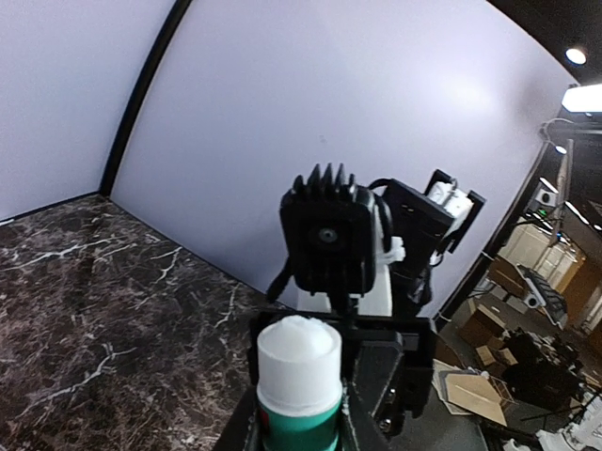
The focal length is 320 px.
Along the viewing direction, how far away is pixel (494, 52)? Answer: 60.4 centimetres
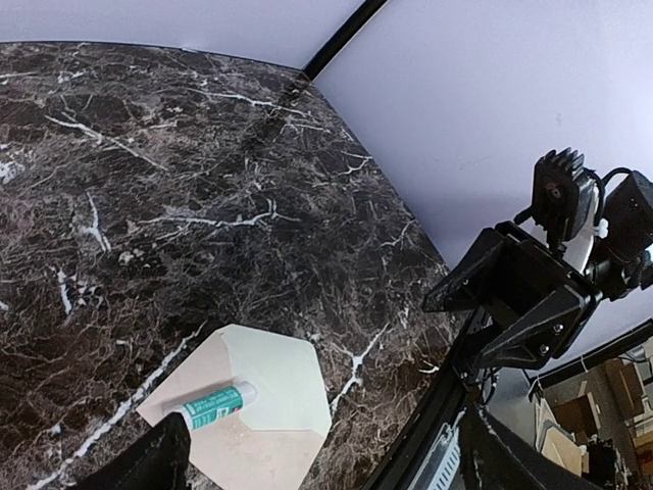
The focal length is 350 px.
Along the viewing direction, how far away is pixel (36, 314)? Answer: 21.4 centimetres
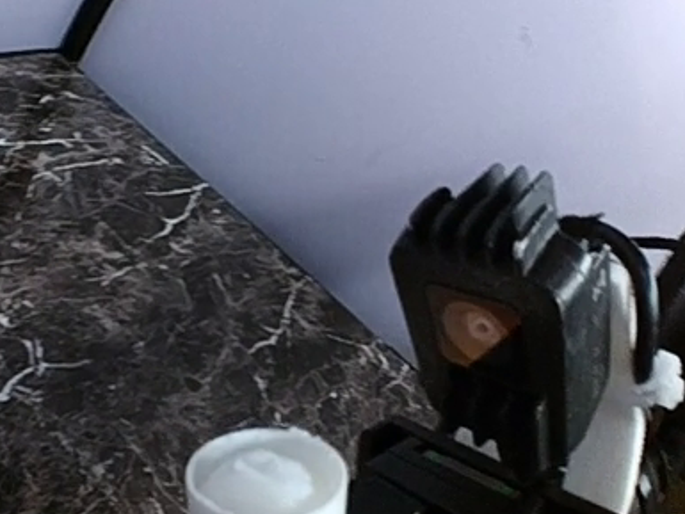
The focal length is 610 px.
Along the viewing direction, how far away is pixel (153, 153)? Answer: 73.1 centimetres
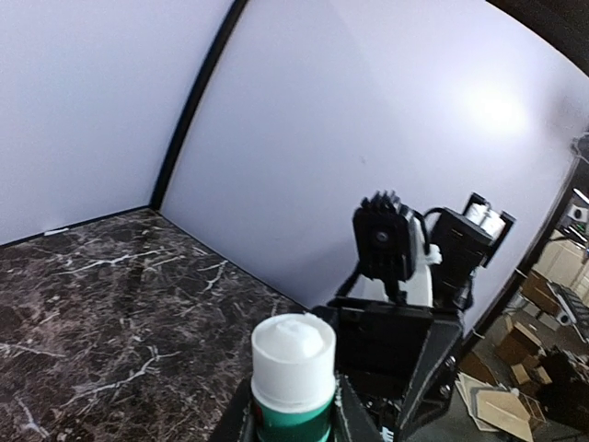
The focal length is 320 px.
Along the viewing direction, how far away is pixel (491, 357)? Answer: 274.1 centimetres
